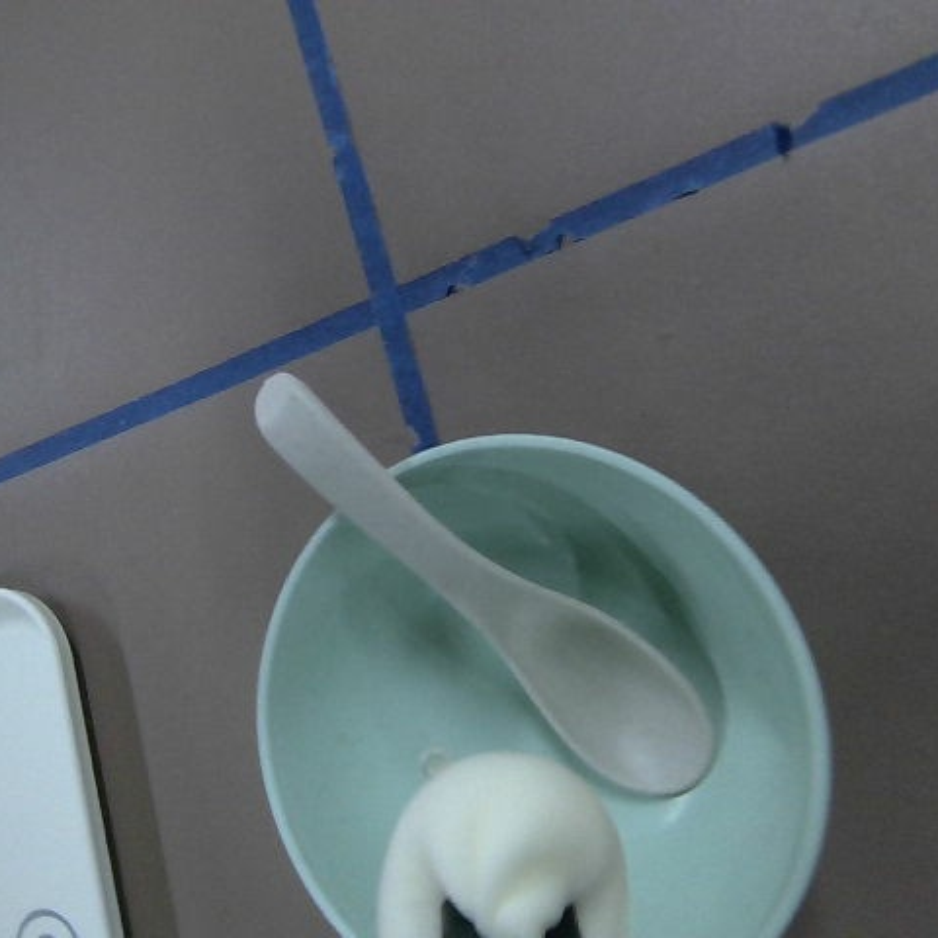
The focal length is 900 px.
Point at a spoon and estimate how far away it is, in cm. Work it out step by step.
Pixel: (526, 628)
Edges: (289, 374), (698, 783)
Apparent size = √((698 - 289)² + (783 - 374)²) = 578 px
Actual size ≈ 15.2 cm
Depth = focal length · actual size / apparent size = 900 · 15.2 / 578 = 23.7 cm
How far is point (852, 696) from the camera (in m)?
0.233
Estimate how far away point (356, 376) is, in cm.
30.0
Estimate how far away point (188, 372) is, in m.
0.328
